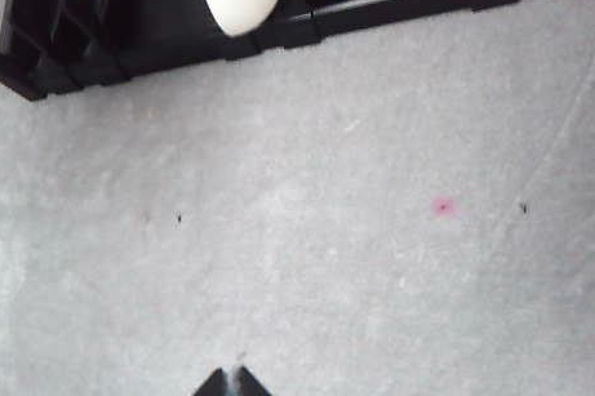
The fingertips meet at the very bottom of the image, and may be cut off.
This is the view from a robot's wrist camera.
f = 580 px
Q: is the rack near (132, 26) left of the jaws
A: Yep.
Q: How far is it, along the gripper's heading, from the fingertips to the rack? I need it in meters.
A: About 0.339 m.
Q: In the hand cam, gripper up or down to aim squarely at the rack?
A: Up.
